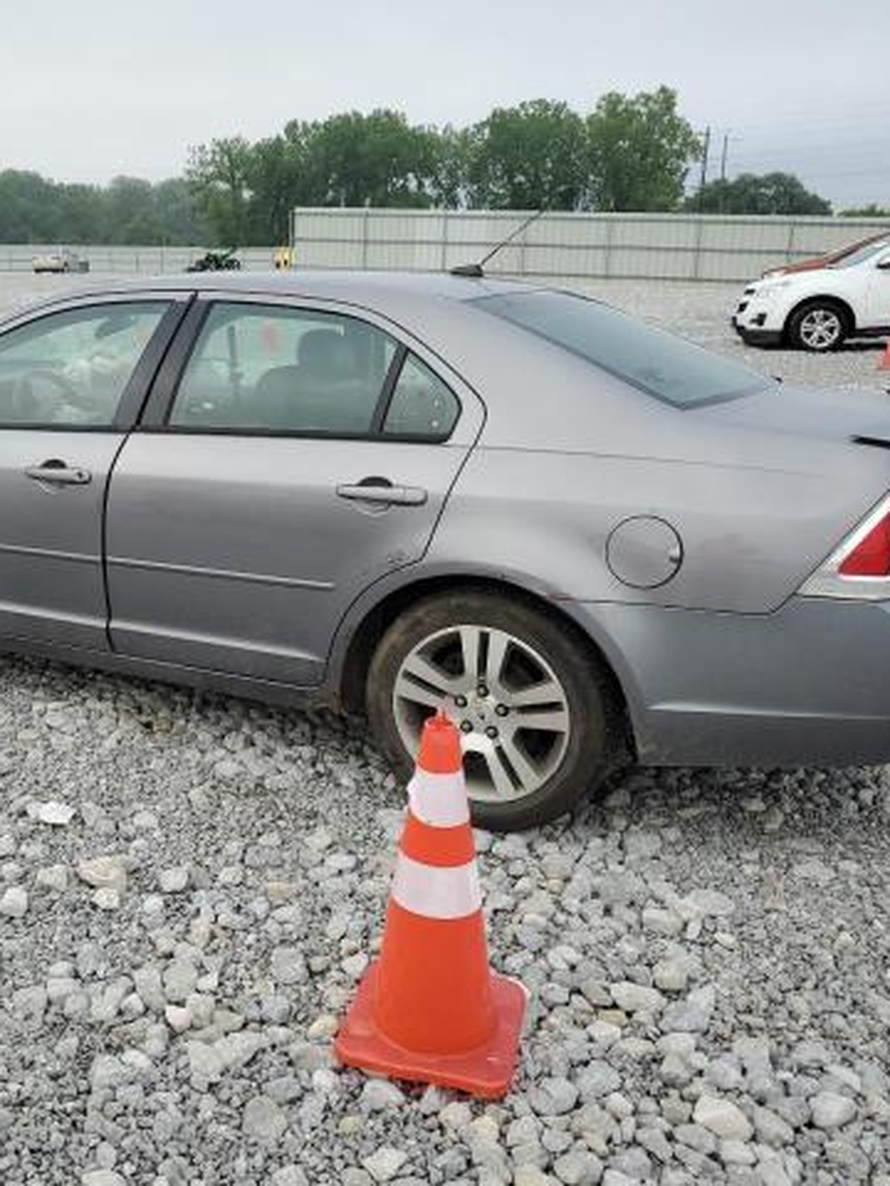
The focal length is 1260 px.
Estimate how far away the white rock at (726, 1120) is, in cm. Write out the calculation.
Opposite edges: (694, 1103), (753, 1133)
Physical span ≈ 12.8 cm
Apparent span = √((753 - 694)² + (1133 - 1103)²) = 66 px
Distance from the camera = focal length × physical span / apparent span = 1260 × 12.8 / 66 = 244.4 cm
